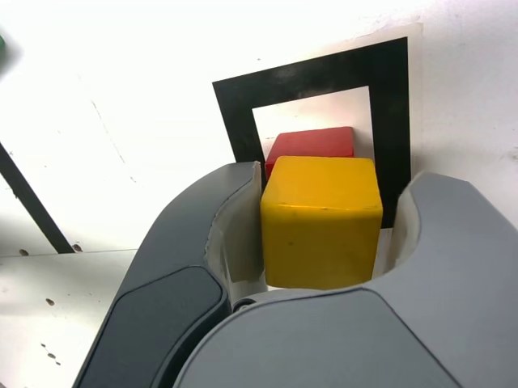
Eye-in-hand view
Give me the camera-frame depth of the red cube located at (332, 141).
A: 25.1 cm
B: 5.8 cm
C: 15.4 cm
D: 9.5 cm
C: 15.4 cm
